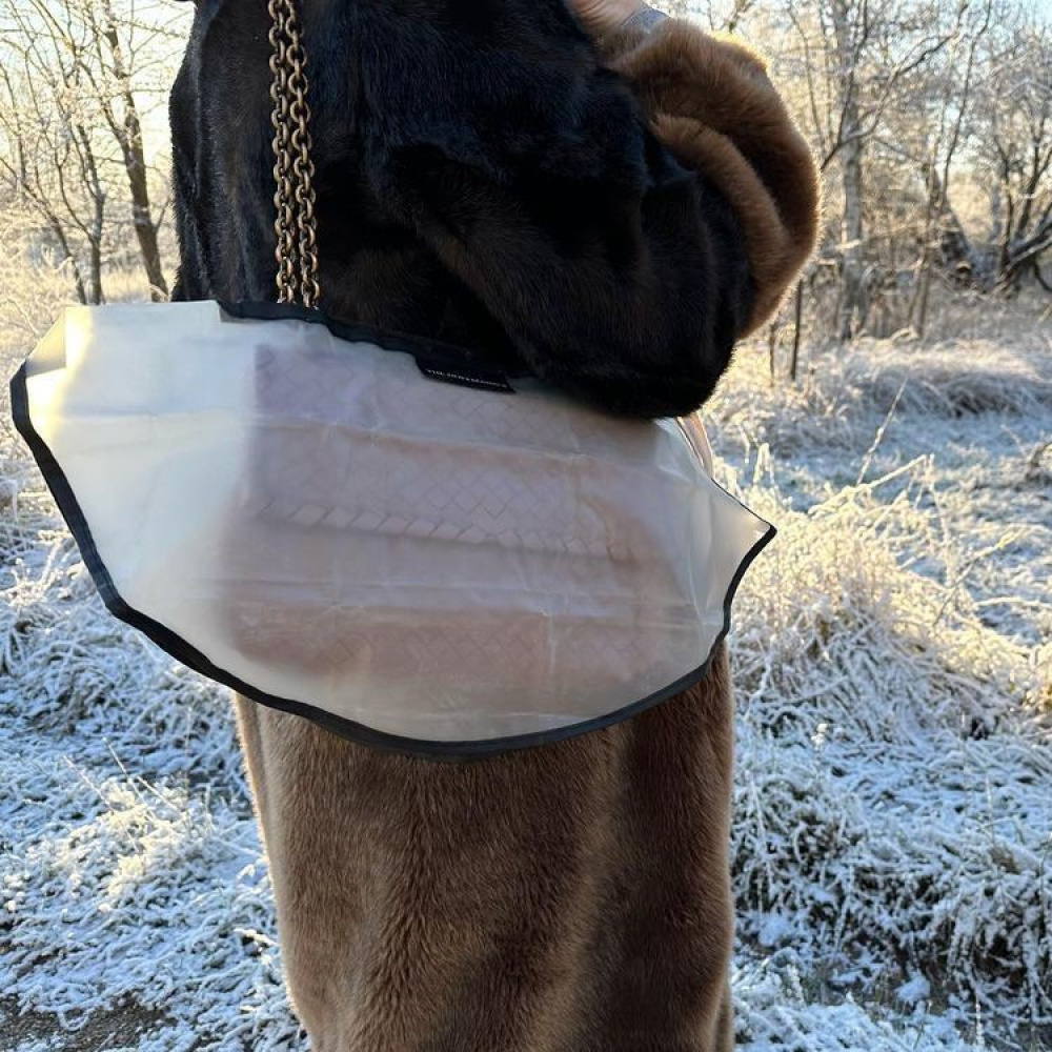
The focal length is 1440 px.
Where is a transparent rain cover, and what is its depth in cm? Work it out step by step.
Position in the image: (380, 523)
Opposite edges: (17, 412), (727, 623)
Apparent span = √((727 − 17)² + (623 − 412)²) = 741 px
True span ≈ 45.0 cm
Distance = focal length × true span ÷ apparent span = 1440 × 45.0 ÷ 741 = 87.4 cm
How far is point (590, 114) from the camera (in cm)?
89.9
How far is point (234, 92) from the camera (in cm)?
96.2
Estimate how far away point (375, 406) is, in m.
0.877
